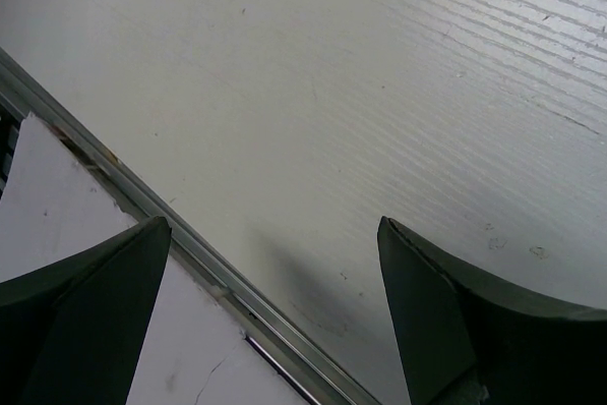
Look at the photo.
* **end effector tip to the metal rail distance:** 112mm
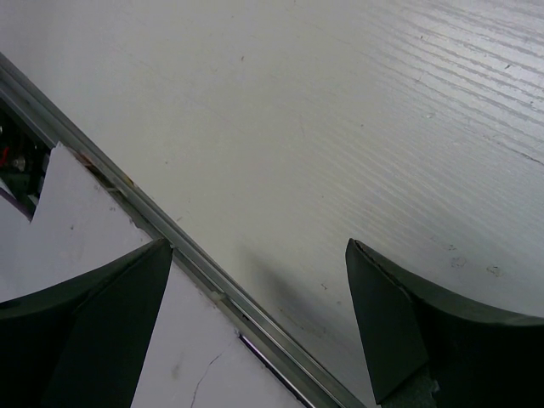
* **end effector tip to the metal rail distance:** 108mm
